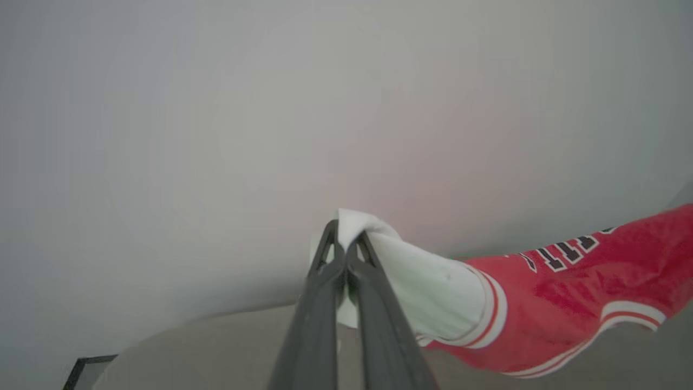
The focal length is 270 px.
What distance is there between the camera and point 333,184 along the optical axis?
369 millimetres

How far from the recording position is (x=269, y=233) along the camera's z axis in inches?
15.60

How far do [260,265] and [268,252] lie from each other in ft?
0.12

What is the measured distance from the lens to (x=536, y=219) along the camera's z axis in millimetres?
402

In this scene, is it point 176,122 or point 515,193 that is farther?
point 515,193

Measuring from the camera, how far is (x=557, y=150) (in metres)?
0.38

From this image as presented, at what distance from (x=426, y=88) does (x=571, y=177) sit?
267 millimetres

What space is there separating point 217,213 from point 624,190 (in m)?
0.60

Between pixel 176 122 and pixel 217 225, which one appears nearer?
pixel 176 122

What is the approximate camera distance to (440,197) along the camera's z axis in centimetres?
39.3

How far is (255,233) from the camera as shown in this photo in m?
0.40

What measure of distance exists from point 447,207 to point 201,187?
34.8 cm

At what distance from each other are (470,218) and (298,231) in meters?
0.26

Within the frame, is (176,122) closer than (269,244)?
Yes

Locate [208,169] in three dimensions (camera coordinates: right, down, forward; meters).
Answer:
(-0.174, -0.024, 0.338)

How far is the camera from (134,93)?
28.4cm

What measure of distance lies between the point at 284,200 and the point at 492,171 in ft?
0.99

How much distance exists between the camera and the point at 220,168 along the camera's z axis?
1.110ft

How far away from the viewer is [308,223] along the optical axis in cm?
38.9

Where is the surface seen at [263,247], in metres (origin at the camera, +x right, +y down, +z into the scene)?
(-0.126, 0.091, 0.411)

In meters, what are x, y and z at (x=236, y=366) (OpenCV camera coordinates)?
(-0.128, 0.210, 0.309)
